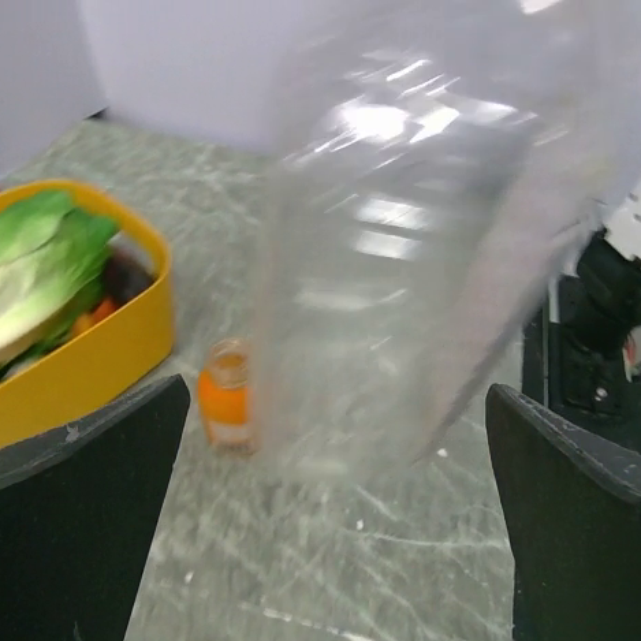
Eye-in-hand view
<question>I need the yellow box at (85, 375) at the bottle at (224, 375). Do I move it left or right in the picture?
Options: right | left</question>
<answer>right</answer>
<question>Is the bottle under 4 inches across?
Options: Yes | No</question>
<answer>Yes</answer>
